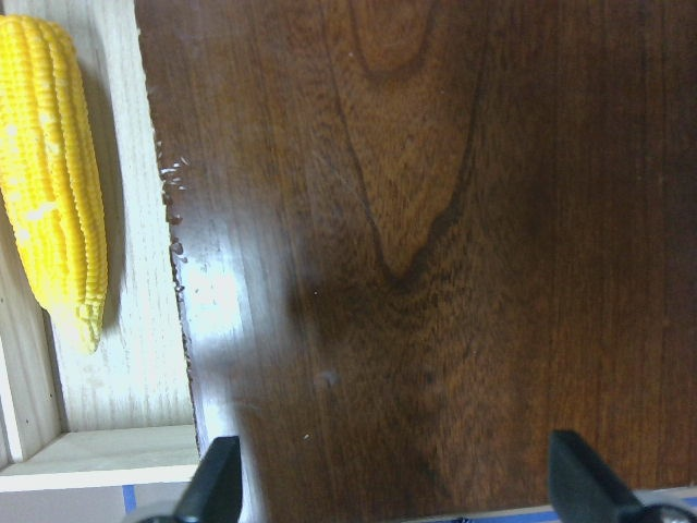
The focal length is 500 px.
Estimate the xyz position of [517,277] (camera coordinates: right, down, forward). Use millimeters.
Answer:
(74, 6, 225)

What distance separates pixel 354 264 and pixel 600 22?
5.67 inches

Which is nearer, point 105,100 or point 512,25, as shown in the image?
point 512,25

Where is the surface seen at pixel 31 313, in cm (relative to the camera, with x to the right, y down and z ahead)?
(-18.6, 2.9, 29.2)

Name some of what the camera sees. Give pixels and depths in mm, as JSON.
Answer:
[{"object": "drawer", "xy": [129, 371], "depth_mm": 310}]

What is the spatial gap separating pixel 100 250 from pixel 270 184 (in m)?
0.123

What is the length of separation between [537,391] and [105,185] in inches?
10.19

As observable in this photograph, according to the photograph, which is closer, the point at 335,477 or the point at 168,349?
the point at 335,477

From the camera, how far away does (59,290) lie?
0.264 metres

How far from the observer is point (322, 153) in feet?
0.701

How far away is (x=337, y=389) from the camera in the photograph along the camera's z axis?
22.9cm

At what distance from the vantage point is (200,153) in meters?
0.212

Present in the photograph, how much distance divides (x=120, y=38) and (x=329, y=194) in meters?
0.170

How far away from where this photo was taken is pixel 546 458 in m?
0.240

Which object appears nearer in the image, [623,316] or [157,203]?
[623,316]

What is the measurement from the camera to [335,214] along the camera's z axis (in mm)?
217

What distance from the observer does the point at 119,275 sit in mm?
301

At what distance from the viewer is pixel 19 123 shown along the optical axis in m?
0.243
